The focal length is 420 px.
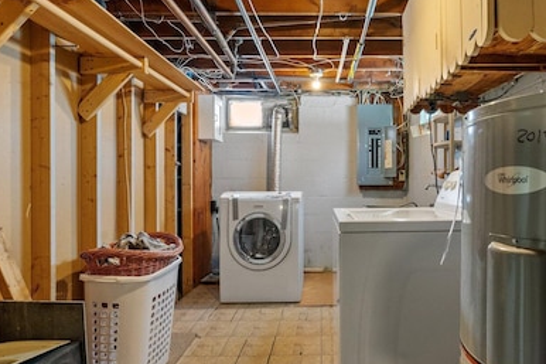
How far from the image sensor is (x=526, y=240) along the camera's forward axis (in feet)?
1.98

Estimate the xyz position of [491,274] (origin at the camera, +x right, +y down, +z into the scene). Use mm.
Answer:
(378, 159, 672)

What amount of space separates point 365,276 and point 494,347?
0.82m

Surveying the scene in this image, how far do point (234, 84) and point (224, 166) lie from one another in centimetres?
94

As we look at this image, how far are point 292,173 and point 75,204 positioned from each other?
8.20 feet

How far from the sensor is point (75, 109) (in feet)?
9.11

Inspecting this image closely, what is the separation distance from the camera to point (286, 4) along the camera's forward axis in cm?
266

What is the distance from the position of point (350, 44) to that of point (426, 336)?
2592 millimetres

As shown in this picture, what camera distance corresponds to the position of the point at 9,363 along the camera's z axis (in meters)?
1.74

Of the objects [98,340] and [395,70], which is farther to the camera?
[395,70]

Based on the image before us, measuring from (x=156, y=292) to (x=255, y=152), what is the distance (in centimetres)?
271

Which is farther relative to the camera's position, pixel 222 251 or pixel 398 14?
pixel 222 251

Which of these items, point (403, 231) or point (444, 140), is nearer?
point (403, 231)

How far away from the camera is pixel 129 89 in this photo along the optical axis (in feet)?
11.1

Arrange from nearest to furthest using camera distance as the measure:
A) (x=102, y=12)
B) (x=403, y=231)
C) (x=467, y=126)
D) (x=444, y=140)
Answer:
(x=467, y=126) → (x=403, y=231) → (x=102, y=12) → (x=444, y=140)

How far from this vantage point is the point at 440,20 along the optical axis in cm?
159

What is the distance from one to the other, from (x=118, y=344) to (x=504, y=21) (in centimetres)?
232

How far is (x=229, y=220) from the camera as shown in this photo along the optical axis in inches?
154

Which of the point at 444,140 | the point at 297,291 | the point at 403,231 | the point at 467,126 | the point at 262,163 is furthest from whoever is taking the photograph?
the point at 262,163

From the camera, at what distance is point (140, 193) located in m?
3.63

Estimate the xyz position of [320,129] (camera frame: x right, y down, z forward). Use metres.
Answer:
(0.57, -0.60, 4.81)

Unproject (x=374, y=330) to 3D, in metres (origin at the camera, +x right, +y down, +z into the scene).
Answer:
(0.37, 0.54, 1.49)

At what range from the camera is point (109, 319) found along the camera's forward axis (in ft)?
7.65
